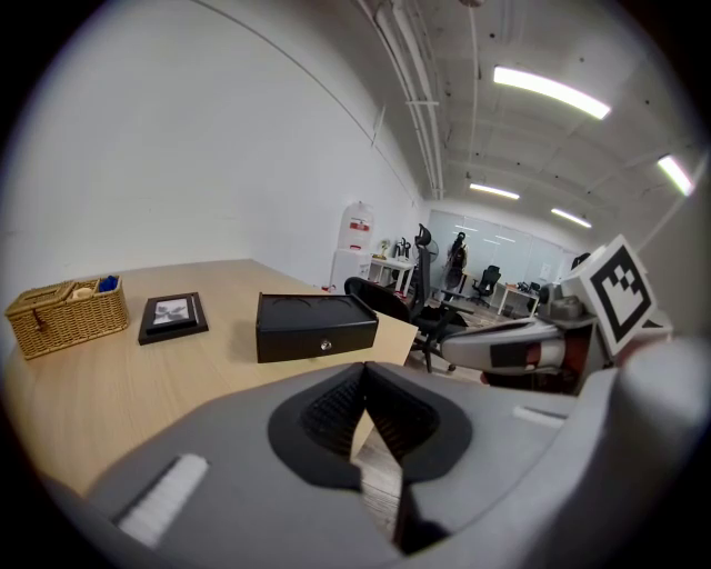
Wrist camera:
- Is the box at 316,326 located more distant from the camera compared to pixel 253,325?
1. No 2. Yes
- 1. No
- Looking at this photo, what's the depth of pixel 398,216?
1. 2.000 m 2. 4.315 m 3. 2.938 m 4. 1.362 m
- 3. 2.938 m
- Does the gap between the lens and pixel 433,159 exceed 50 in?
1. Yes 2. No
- 1. Yes
